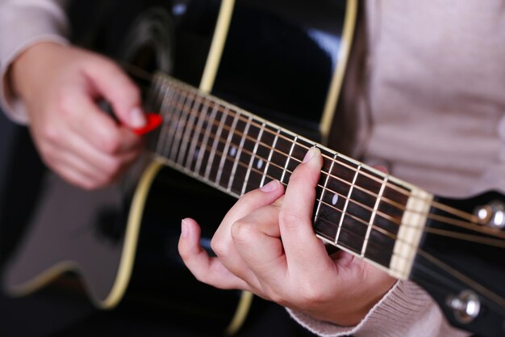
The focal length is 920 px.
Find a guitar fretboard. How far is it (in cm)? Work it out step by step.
Position in the image: (272, 157)
Endpoints: (153, 103), (412, 254)
Size in the image = sqrt((412 - 153)^2 + (254 - 103)^2) = 300 px
Real size: about 36.0 cm
Depth = focal length * real size / size in the image = 920 * 36.0 / 300 = 110.4 cm
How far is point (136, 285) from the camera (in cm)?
153.0
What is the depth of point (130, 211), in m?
1.533
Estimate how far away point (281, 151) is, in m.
1.084
